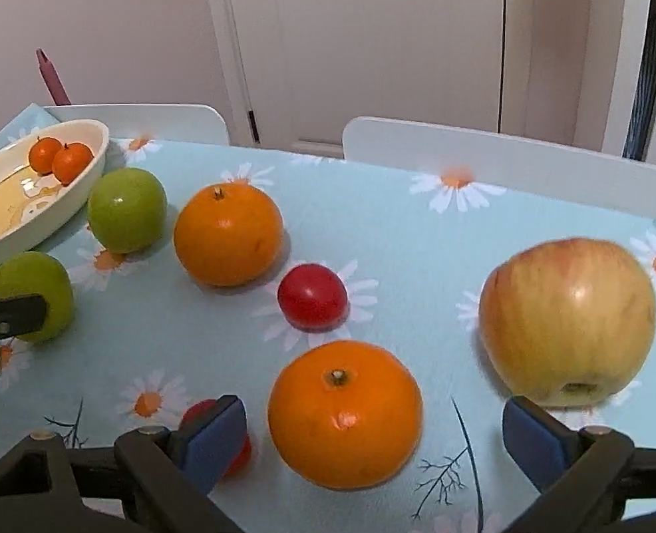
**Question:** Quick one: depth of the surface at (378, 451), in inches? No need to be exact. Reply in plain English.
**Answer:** The estimated depth of the surface at (378, 451) from the camera is 6 inches.

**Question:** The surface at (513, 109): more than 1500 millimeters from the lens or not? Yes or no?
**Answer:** No.

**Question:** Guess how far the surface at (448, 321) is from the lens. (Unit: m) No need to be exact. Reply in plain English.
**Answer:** The surface at (448, 321) has a depth from the camera of 0.24 meters.

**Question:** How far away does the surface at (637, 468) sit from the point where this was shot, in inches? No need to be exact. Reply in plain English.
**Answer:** The distance between the lens and the surface at (637, 468) is 3 inches.

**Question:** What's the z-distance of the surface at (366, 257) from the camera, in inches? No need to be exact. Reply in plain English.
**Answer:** The surface at (366, 257) appears at a camera distance of 11 inches.

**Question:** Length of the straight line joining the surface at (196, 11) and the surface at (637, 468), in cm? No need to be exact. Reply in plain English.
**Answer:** Taking depth into account, the surface at (196, 11) and the surface at (637, 468) are 146 centimeters apart.

